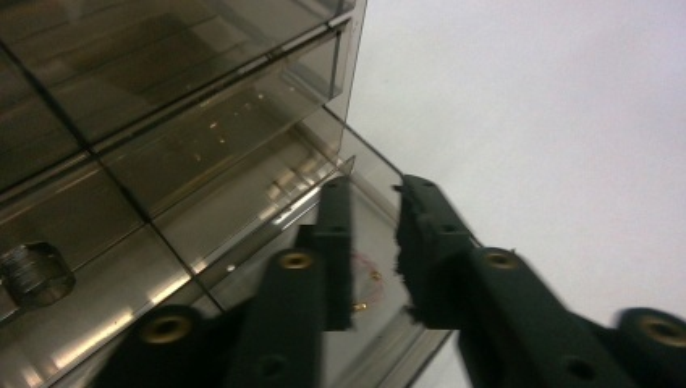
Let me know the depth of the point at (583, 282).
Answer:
Approximately 6in
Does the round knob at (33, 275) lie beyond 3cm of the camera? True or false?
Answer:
True
